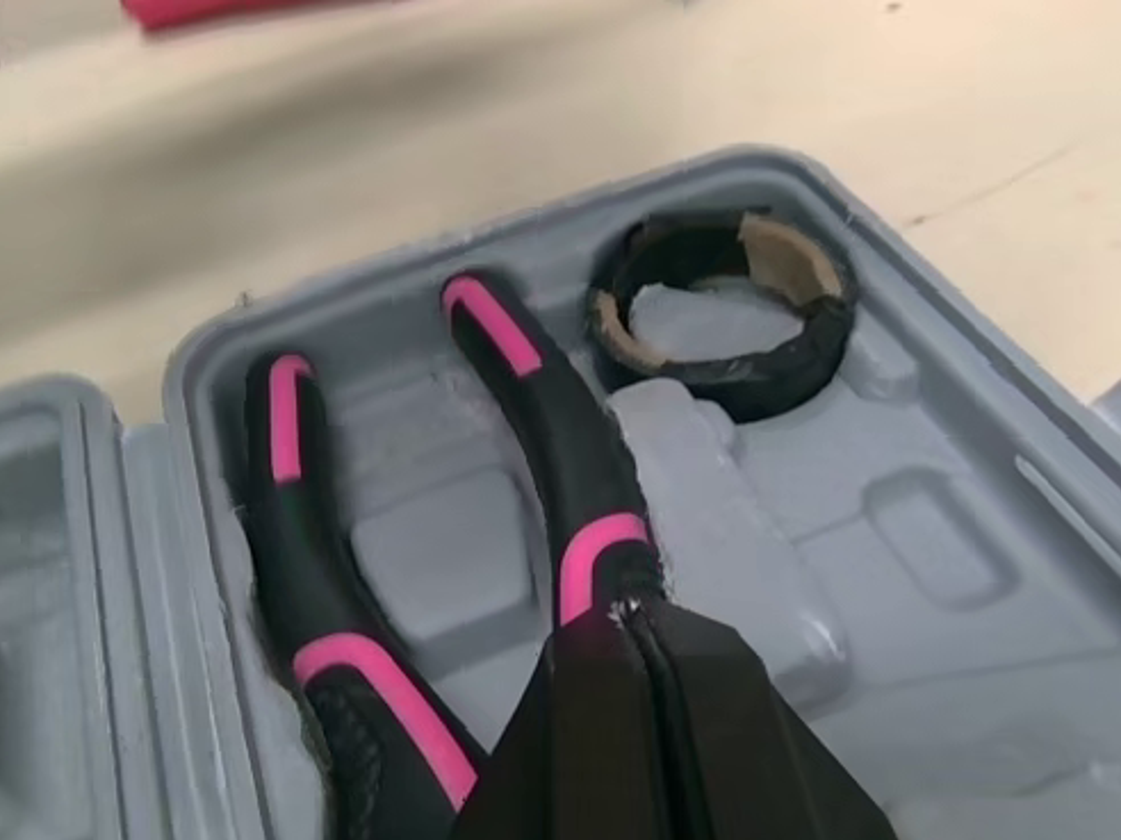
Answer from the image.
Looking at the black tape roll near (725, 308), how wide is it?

0.042 metres

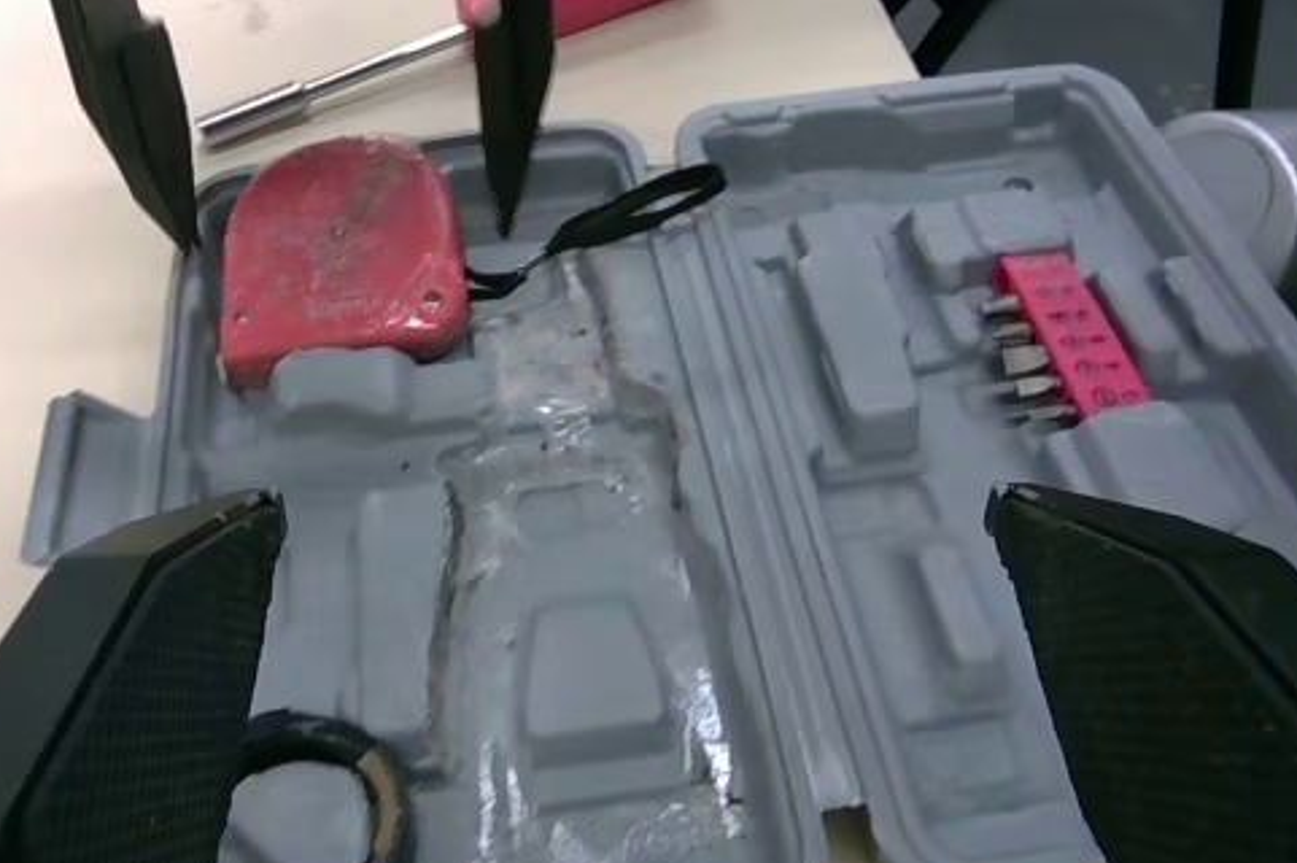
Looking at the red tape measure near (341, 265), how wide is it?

0.059 metres

